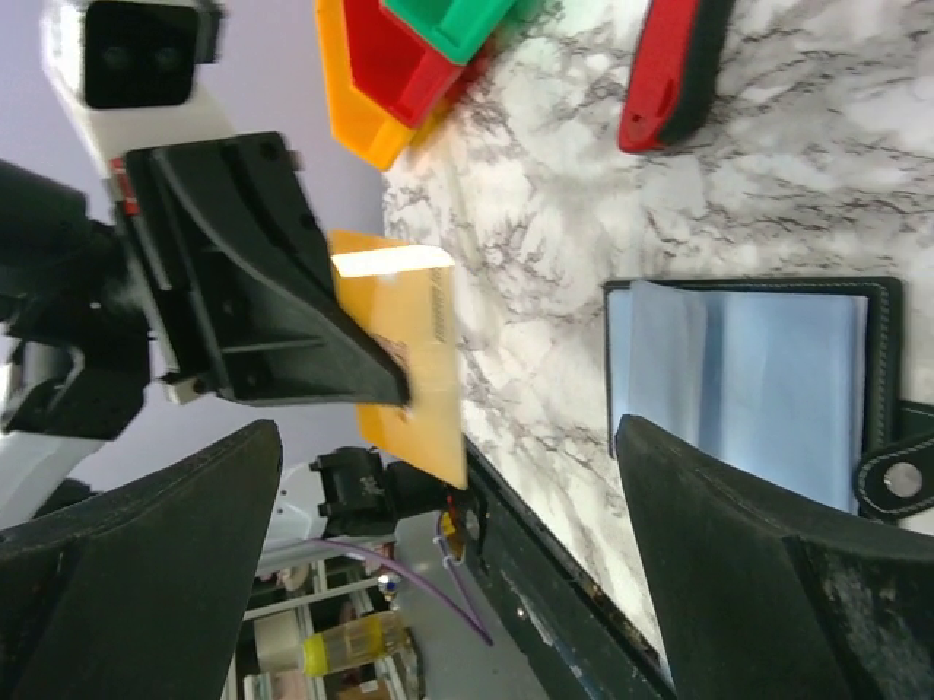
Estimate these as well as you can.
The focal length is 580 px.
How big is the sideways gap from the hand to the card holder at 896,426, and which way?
right by 14.7 cm

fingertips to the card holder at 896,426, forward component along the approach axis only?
~2.0 cm

